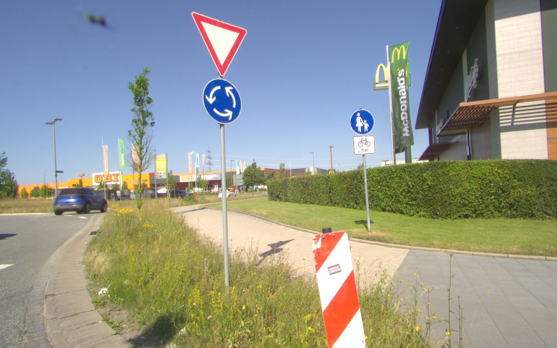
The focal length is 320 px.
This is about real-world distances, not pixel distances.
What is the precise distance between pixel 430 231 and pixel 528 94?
9.76 m

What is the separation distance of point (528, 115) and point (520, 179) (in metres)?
6.59

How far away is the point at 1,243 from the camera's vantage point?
8332mm

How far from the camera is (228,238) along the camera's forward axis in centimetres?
822

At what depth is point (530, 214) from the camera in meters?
8.77

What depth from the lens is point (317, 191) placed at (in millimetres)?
17210

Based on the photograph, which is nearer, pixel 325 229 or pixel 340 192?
pixel 325 229

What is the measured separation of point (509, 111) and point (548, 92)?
1.49m

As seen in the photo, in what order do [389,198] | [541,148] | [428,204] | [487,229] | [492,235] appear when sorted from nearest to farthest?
[492,235] < [487,229] < [428,204] < [389,198] < [541,148]

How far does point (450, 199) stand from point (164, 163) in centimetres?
4826

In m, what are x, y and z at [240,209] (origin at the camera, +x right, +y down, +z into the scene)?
(-1.85, 1.68, 15.65)

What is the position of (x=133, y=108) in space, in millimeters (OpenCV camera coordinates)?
(-6262, -2704, 13939)

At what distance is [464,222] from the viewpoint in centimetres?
899

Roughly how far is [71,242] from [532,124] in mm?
17020

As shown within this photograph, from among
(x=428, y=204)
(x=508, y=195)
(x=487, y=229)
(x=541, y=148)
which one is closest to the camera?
(x=487, y=229)

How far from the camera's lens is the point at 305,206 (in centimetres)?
1692

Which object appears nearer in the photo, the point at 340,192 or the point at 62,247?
the point at 62,247

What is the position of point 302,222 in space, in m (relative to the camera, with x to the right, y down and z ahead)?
(0.73, 1.45, 10.03)

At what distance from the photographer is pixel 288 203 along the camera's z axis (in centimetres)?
2057

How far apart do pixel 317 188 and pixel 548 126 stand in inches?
395

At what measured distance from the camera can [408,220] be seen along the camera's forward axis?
32.8ft

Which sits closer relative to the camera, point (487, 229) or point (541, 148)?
point (487, 229)

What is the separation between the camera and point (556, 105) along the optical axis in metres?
13.3
